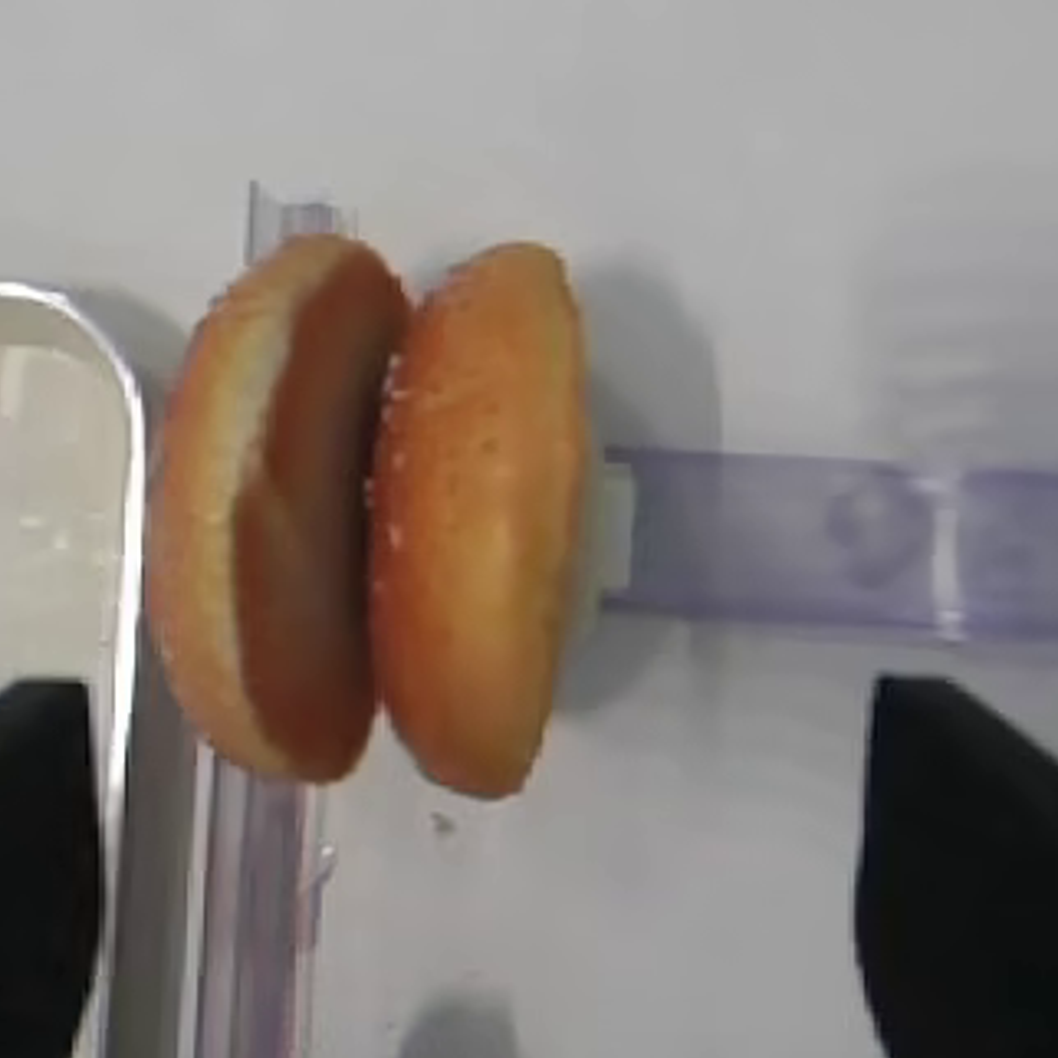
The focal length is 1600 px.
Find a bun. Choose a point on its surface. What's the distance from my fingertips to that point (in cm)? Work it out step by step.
Where the fingertips would meet: pixel (476, 779), depth ≈ 12.2 cm
Bun: pixel (271, 418), depth ≈ 23.3 cm
Ahead = object depth − fingertip depth = 23.3 − 12.2 = 11.1 cm
Right of the fingertips ≈ -3.0 cm
Down from the fingertips ≈ -3.0 cm
Distance = √(ahead² + right² + down²) = √(11.1² + (-3.0)² + (-3.0)²) = 11.9 cm
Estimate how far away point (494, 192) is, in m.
0.330
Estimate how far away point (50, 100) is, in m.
0.340
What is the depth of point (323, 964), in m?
0.328
